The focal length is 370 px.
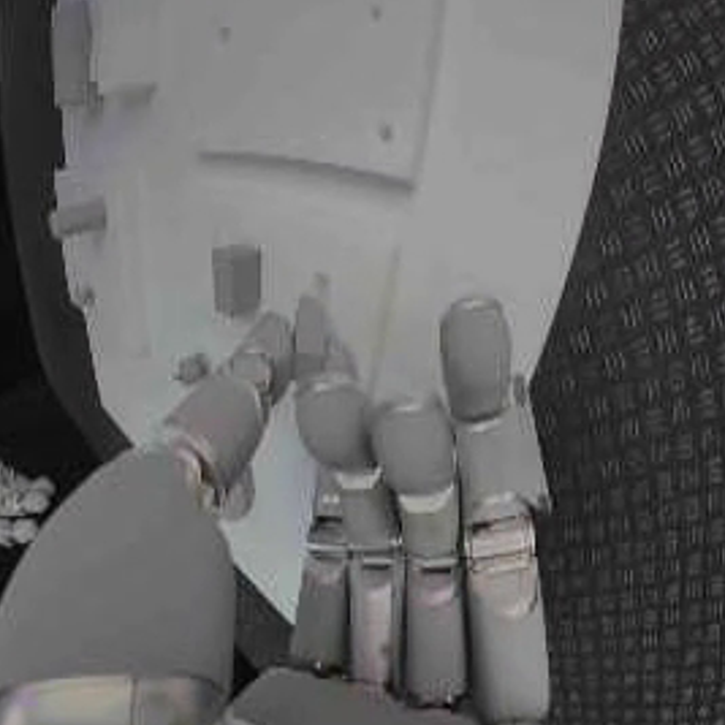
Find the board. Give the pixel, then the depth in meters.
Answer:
[359,58], 0.112 meters

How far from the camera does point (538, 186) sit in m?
0.105

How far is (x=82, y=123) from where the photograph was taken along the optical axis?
22.3cm

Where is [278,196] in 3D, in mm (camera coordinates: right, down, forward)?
(-33, -57, 149)

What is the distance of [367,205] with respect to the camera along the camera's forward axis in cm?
13.3

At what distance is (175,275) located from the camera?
0.198 m

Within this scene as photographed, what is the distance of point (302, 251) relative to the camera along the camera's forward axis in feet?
0.460

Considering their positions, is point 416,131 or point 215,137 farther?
point 215,137

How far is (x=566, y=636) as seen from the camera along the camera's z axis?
0.128 metres

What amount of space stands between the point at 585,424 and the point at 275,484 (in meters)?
0.155

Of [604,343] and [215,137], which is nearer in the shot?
[604,343]

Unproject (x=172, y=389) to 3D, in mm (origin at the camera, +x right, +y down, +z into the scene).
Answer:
(-135, 12, 239)

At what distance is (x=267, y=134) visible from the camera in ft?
0.445

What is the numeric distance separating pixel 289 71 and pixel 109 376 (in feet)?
1.024

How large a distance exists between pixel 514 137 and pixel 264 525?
0.682ft

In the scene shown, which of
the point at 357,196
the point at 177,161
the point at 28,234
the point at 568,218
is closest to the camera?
the point at 568,218

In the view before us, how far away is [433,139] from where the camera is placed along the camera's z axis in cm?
11.6

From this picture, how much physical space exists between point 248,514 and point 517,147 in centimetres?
21.6
